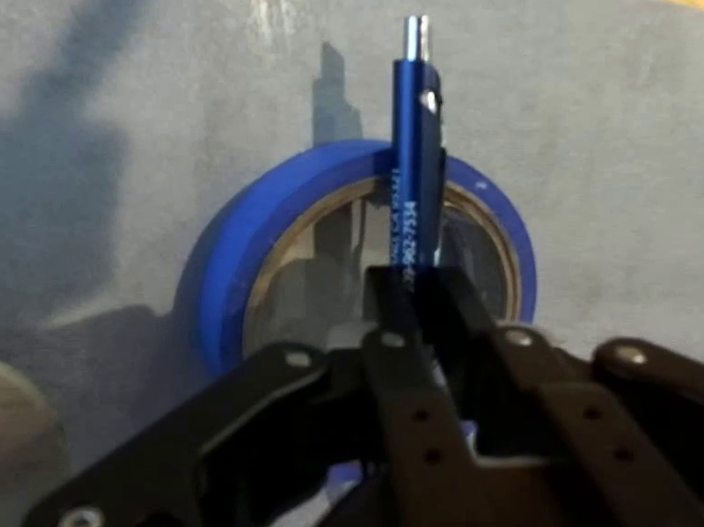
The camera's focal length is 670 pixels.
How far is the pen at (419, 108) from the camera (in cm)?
16.2
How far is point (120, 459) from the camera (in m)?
0.095
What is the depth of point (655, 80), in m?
0.226
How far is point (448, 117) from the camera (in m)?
0.205
